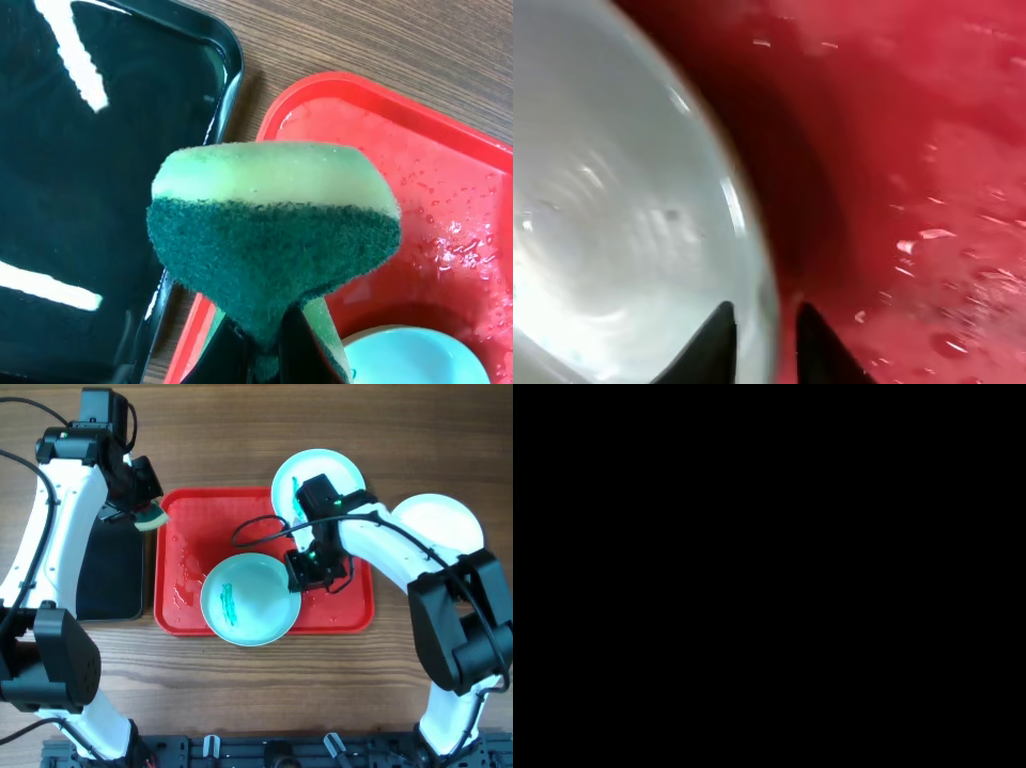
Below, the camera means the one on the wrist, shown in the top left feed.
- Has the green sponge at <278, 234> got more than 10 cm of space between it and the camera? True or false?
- False
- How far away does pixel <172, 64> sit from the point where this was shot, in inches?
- Looks like 8.5 in.
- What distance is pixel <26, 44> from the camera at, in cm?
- About 20.5 cm from the camera.
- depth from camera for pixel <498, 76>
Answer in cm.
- 24.1 cm from the camera.
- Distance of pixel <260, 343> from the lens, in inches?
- It's roughly 3.0 in from the lens.
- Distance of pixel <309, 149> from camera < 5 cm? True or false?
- False
